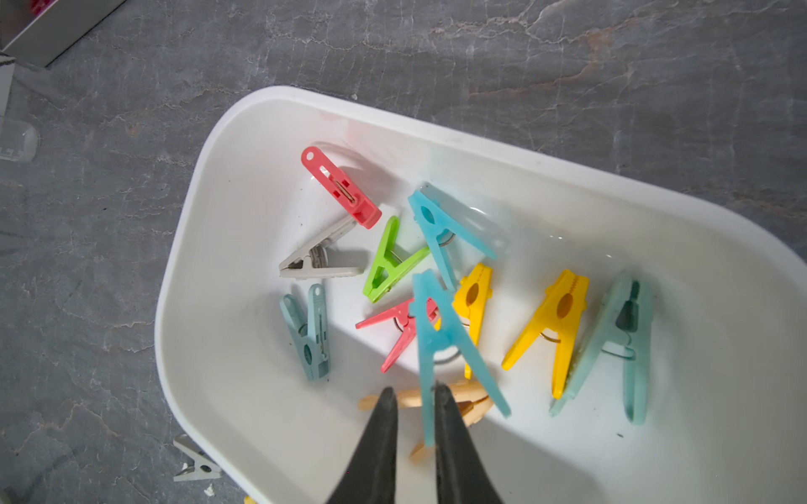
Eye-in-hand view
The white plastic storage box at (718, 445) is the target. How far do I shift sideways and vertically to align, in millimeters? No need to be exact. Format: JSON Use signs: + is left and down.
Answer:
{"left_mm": -105, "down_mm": 12}
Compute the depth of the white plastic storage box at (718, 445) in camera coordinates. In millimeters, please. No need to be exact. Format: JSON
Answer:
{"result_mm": 96}
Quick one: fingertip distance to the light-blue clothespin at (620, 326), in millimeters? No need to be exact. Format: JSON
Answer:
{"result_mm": 99}
